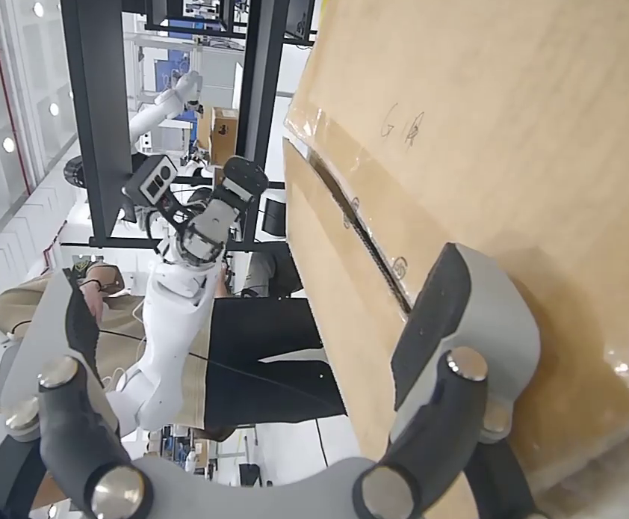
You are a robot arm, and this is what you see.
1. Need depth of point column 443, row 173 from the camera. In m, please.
0.129 metres
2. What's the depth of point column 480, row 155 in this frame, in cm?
11.4 centimetres
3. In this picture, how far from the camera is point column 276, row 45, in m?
0.590 metres
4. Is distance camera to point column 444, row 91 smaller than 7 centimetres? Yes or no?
No
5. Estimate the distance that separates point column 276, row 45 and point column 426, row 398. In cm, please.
65.0 centimetres
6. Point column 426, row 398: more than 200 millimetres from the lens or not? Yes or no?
No
